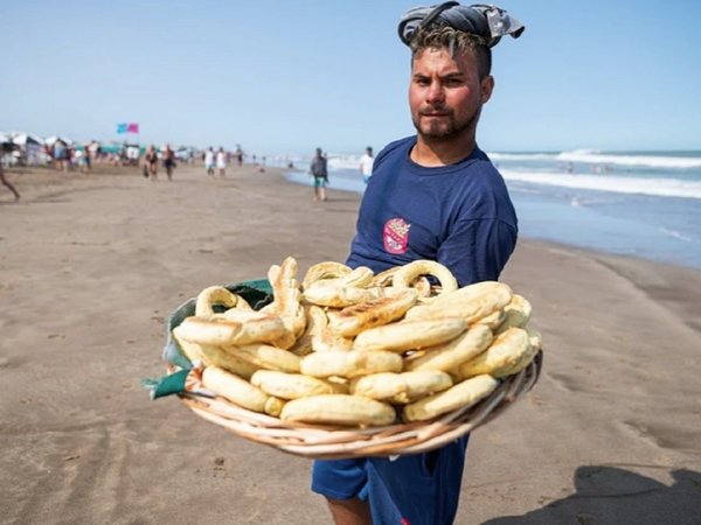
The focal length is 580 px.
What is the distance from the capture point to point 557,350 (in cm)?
599

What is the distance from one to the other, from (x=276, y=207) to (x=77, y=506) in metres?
15.9

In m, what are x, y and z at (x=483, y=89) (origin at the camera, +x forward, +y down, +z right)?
(2.28, -0.68, 0.52)

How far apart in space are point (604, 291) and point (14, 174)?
2872cm

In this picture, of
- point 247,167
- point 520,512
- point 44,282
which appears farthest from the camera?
point 247,167

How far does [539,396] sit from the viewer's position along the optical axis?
4.88 m

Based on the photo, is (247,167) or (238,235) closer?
(238,235)

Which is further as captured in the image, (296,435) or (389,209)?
(389,209)

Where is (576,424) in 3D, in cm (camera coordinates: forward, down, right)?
(442, 123, 172)

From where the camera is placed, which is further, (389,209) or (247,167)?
(247,167)

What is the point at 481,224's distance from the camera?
2068 millimetres

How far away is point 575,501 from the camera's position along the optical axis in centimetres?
351

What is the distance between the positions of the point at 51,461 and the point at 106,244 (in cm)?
724

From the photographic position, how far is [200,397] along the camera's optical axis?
1718 mm

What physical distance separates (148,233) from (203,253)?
2339 mm

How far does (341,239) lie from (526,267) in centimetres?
407

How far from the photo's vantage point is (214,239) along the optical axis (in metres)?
11.4

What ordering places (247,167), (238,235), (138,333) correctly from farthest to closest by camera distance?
(247,167)
(238,235)
(138,333)

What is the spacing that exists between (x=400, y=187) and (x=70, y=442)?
2989mm

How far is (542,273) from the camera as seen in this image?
989 centimetres

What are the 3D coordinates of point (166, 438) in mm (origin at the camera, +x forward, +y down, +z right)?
(4055, 1224, -1281)

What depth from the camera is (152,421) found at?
4258mm

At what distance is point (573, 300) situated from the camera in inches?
321
